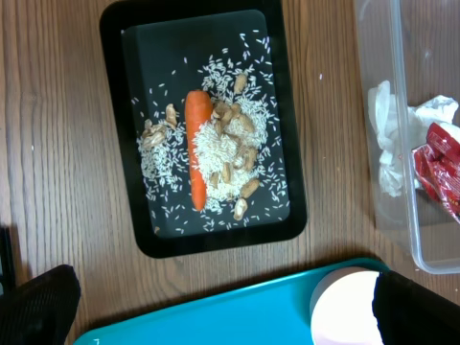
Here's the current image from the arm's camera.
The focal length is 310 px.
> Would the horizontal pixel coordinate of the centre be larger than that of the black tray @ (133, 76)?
Yes.
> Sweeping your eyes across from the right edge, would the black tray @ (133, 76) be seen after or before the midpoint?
After.
